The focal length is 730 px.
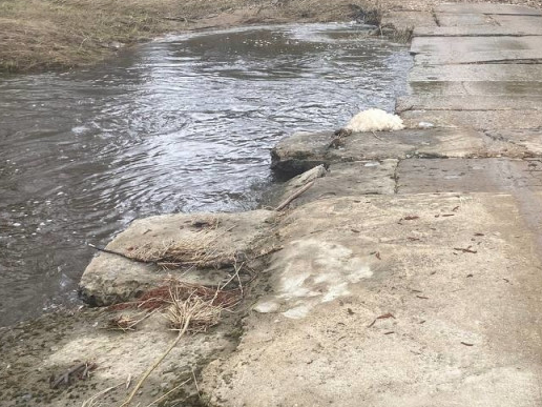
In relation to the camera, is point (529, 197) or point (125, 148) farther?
point (125, 148)

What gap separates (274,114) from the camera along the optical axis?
712cm

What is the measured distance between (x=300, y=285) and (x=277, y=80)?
626 centimetres

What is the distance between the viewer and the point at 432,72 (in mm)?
7573

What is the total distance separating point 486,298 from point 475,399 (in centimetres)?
57

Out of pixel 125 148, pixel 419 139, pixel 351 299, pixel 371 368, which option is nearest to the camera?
pixel 371 368

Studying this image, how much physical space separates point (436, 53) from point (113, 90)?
3821 mm

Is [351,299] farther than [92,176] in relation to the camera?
No

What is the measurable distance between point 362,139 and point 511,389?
119 inches

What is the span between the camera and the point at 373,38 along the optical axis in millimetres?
11482

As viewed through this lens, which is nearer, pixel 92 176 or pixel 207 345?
pixel 207 345

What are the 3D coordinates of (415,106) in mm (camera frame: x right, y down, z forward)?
(1199, -802, 5937)

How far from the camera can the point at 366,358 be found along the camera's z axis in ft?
7.33

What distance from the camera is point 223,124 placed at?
22.2 feet

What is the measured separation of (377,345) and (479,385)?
14.0 inches

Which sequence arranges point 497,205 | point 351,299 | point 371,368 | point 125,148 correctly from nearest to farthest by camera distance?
point 371,368 < point 351,299 < point 497,205 < point 125,148

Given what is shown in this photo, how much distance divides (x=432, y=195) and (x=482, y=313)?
4.20 feet

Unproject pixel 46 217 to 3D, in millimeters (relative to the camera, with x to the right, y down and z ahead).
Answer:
(-1339, 78, 4582)

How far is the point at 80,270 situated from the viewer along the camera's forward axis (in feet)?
12.5

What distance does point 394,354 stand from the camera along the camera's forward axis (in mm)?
2237

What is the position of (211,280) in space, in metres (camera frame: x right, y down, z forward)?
(-0.24, 0.32, 3.12)

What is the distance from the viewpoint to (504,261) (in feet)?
9.07

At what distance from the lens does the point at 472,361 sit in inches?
85.5
